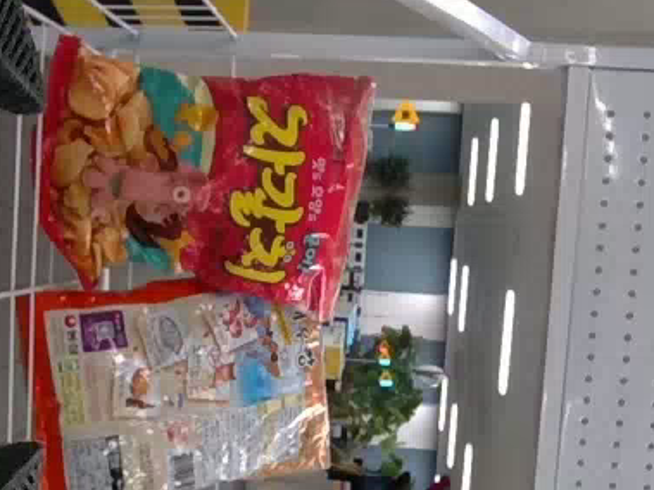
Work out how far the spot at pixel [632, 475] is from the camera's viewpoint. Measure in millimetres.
502

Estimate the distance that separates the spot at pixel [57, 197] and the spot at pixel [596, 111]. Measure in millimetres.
376

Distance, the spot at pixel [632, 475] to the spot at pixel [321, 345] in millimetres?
252

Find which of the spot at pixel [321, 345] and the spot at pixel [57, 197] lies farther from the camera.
spot at pixel [321, 345]

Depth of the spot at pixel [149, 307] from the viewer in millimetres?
463

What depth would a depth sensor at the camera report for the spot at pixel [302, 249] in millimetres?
460

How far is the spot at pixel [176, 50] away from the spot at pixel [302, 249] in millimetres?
178

